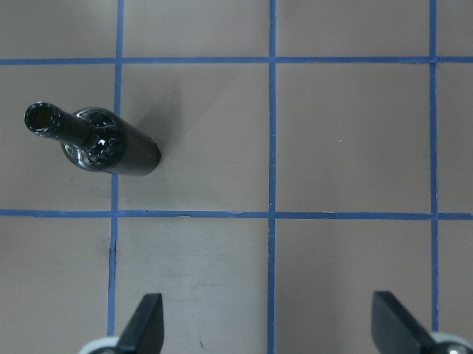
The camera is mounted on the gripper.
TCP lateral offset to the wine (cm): 15.1 left
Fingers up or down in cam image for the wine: up
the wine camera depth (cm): 35.5
